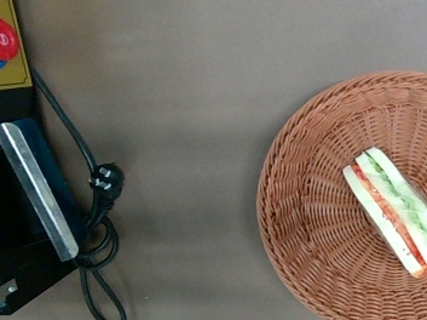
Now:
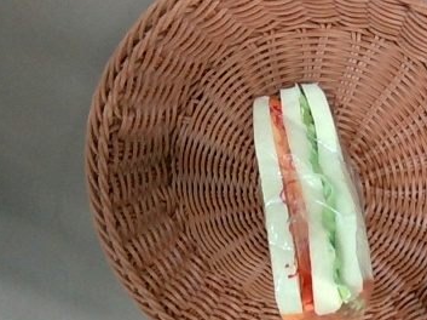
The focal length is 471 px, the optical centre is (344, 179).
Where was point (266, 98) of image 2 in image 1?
[349, 167]
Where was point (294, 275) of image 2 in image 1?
[409, 253]
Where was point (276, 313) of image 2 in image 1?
[403, 292]
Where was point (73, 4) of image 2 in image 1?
[216, 159]
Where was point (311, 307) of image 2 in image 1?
[425, 265]
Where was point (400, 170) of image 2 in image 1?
out of view
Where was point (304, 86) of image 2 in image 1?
[368, 151]
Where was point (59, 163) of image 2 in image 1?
[237, 254]
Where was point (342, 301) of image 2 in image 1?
out of view
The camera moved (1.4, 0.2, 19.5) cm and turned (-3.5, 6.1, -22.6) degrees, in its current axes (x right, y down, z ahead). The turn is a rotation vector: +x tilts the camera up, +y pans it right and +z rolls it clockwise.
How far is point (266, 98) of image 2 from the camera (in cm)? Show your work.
In image 1: (349, 167)
Lens distortion: small
With the camera's turn undone = (349, 167) rotated by (3.5, -6.1, 22.6) degrees = (310, 132)
Disparity in x = 310 - 266 = 44 px
Pixels from centre = 310 - 344 = -34 px
Depth = (focal length * move right - pixels from centre * move ahead) / disparity = (471 * 1.4 - (-34) * 19.5) / 44 = (659.4 - (-663)) / 44 = 1322.4 / 44 = 30.1 cm
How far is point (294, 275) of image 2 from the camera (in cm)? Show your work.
In image 1: (409, 253)
Lens distortion: small
With the camera's turn undone = (409, 253) rotated by (3.5, -6.1, 22.6) degrees = (332, 233)
Disparity in y = 233 - 275 = -42 px
Pixels from centre = 233 - 179 = 54 px
Depth = (focal length * move down - pixels from centre * move ahead) / disparity = (471 * 0.2 - 54 * 19.5) / (-42) = (94.2 - 1053) / (-42) = -958.8 / (-42) = 22.8 cm
